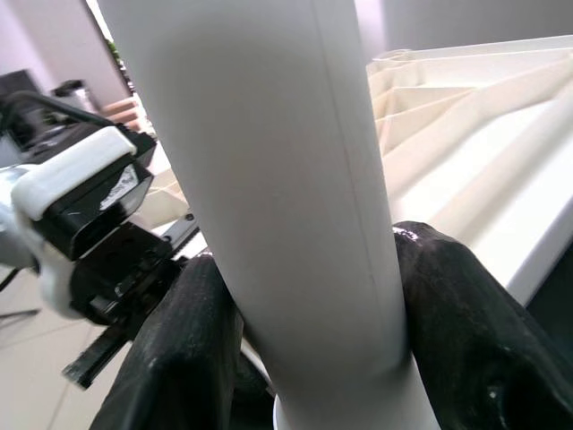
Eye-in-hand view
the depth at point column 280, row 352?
6.9 cm
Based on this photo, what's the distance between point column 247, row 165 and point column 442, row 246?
4.1 cm
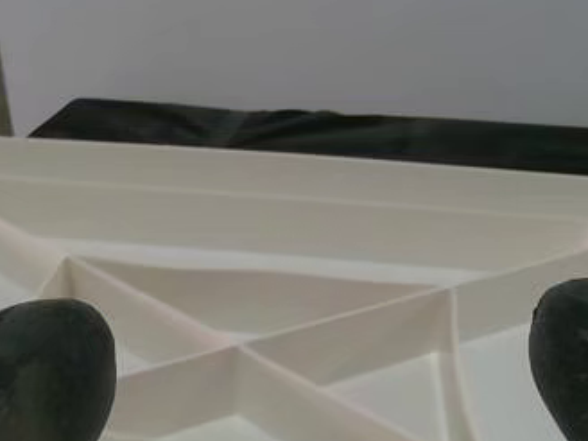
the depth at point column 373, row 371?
28.3 cm
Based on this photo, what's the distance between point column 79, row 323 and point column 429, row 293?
20.8 cm
